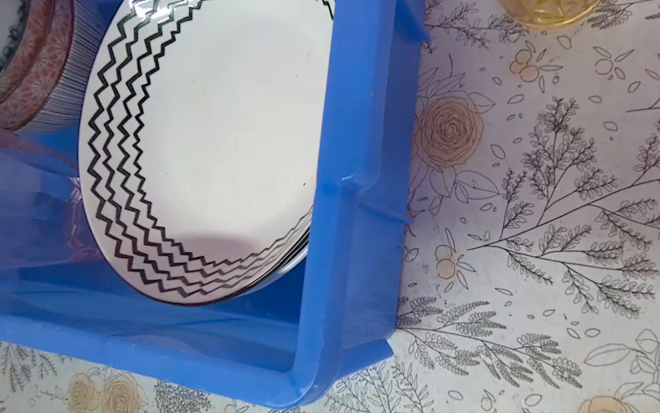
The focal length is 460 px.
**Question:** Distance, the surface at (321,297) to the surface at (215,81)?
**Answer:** around 19.7 cm

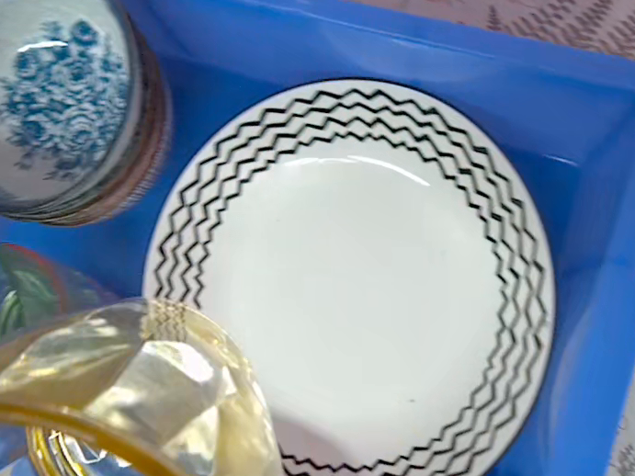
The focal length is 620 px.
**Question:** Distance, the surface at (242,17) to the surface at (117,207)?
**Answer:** around 11.4 cm

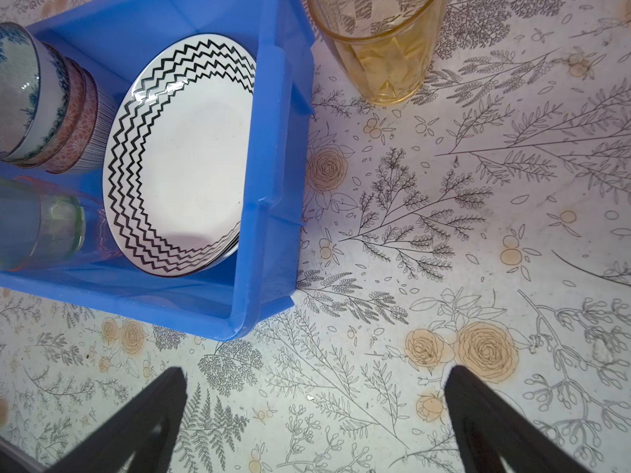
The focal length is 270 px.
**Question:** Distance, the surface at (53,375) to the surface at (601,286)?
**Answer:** around 58.7 cm

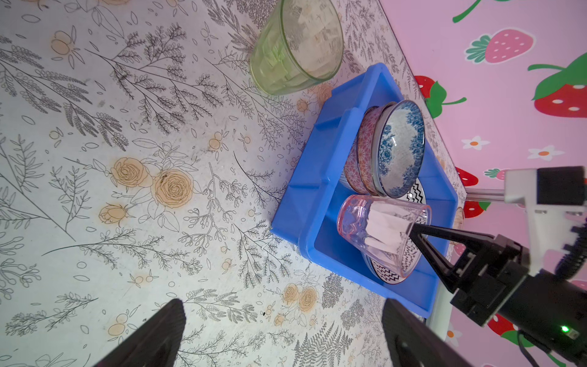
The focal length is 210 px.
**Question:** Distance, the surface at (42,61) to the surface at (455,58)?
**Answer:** around 67.5 cm

